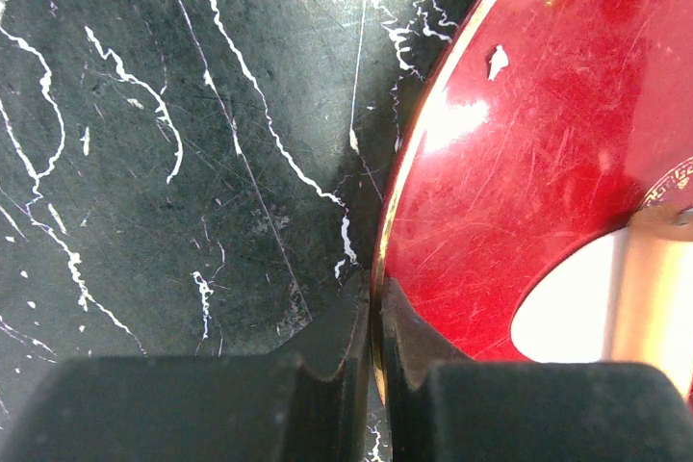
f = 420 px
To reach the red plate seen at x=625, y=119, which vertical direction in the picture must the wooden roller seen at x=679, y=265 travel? up
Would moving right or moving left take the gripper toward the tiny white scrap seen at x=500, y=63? right
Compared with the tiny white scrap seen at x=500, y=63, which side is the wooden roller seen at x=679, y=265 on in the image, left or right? right
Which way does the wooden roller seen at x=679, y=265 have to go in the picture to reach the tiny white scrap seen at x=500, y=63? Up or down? up
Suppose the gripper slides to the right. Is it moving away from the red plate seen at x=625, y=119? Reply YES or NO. NO
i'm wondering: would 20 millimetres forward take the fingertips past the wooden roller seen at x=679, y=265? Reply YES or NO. YES
